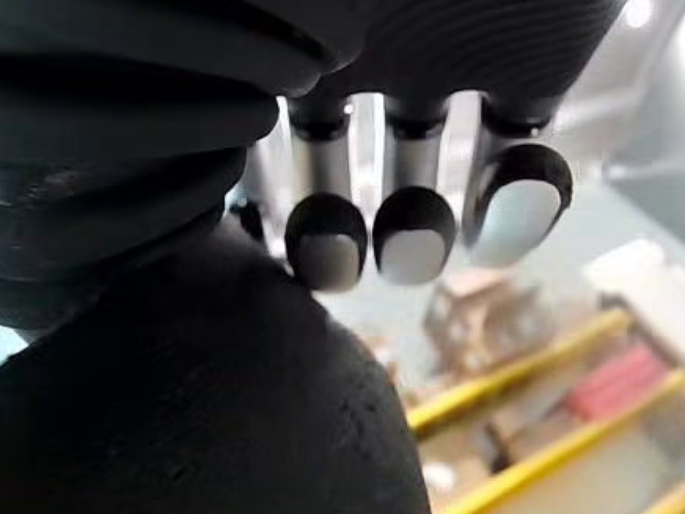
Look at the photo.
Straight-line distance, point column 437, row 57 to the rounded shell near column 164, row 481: 7.6 cm.
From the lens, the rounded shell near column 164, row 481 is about 5.8 cm away.
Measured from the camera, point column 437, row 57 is 8.1 cm away.
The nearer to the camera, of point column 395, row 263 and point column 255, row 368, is point column 255, row 368.
